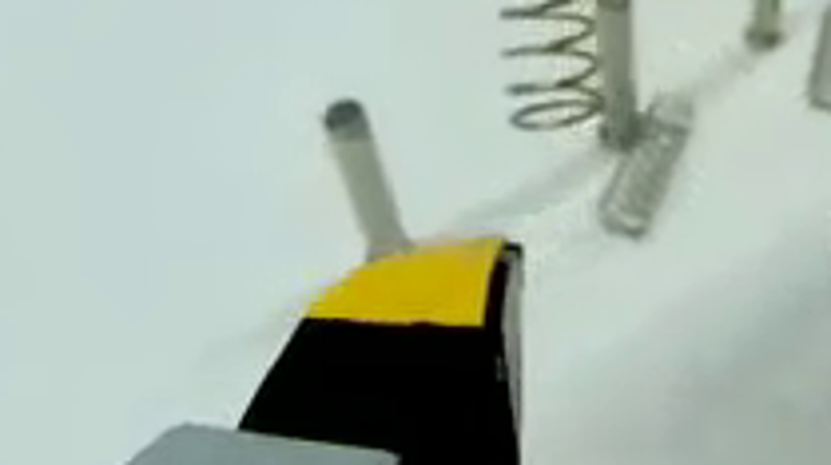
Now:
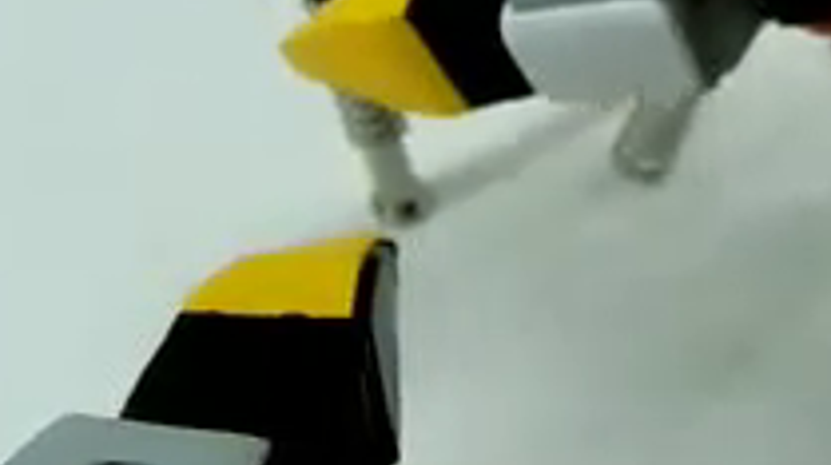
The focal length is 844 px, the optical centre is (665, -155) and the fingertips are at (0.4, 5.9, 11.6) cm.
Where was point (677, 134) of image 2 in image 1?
[660, 191]
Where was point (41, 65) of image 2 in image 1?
[49, 136]
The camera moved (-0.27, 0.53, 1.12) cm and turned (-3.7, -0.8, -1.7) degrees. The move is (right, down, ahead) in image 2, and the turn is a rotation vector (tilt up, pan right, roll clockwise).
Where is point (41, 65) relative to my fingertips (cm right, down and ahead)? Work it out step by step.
Same point in image 1: (49, 136)
Lens distortion: too large to triangulate
Depth by eye ≈ 24.1 cm
Right of the camera ≈ -23.0 cm
Down from the camera ≈ 8.1 cm
From the fingertips = (right, down, depth) − fingertips = (-23.0, 8.1, 24.1) − (0.4, 5.9, 11.6) = (-23.4, 2.2, 12.5) cm
Would the fingertips close on that exact spot? no
